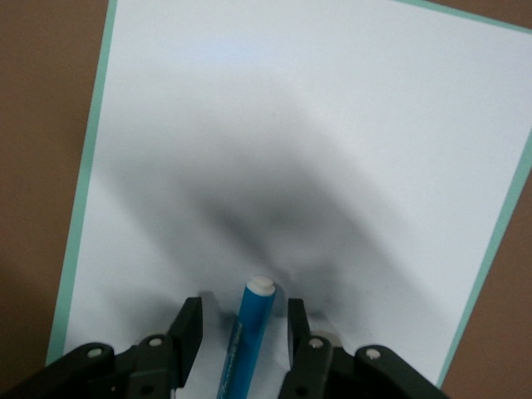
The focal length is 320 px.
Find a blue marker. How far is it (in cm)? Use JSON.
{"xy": [259, 293], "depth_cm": 16.2}
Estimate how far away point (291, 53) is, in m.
0.156
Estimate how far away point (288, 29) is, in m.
0.154
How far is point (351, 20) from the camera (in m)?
0.153
